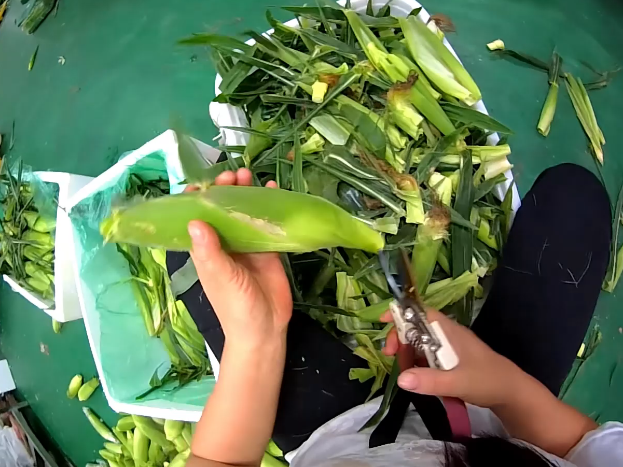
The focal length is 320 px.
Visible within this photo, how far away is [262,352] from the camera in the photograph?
26.9cm

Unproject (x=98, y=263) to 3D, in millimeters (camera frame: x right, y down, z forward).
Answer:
(-576, 80, 726)

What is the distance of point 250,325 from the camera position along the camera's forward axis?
25.0 centimetres

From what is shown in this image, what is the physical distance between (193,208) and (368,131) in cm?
31.4

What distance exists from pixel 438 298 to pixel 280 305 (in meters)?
0.265

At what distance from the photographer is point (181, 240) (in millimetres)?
227

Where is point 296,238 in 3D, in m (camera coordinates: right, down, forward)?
(-0.012, 0.004, 0.268)

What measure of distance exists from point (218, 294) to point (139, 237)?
0.254 ft

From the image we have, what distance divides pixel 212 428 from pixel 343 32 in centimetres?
63.6

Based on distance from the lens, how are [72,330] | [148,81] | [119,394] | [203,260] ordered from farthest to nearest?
[72,330], [148,81], [119,394], [203,260]

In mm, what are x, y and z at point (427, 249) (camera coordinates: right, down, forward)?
(157, 20, 411)

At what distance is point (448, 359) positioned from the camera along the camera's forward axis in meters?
0.223

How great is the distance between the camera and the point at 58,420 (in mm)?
1281

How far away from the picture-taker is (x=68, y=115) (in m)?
1.183

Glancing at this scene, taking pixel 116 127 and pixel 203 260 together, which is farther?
pixel 116 127

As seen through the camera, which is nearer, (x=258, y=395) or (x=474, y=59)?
(x=258, y=395)

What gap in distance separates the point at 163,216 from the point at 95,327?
70.0 centimetres

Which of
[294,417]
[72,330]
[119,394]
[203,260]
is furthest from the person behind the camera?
[72,330]

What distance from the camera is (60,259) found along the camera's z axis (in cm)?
69.8

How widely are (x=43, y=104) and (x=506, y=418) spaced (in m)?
2.252

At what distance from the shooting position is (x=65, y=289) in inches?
28.10

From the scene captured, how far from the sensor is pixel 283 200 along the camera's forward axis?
256 millimetres

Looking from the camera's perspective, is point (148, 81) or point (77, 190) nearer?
point (77, 190)
